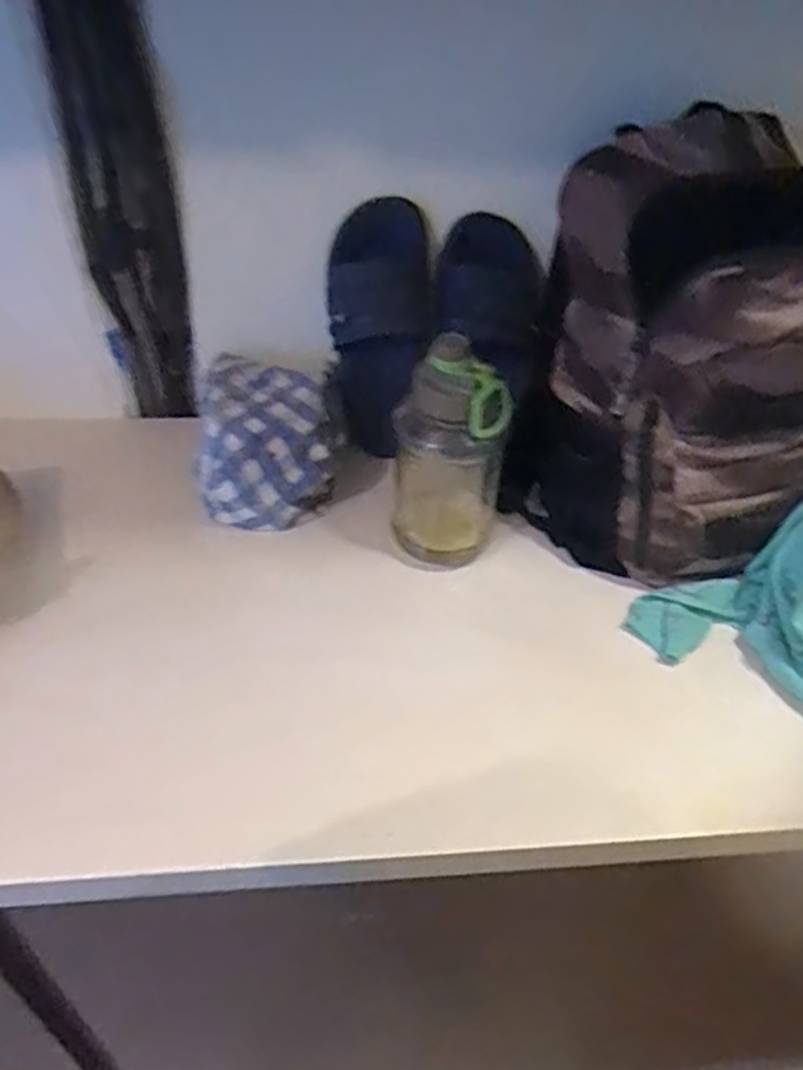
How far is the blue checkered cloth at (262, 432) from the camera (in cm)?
91.2
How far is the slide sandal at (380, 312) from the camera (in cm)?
92.4
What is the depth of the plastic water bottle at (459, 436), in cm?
80.2
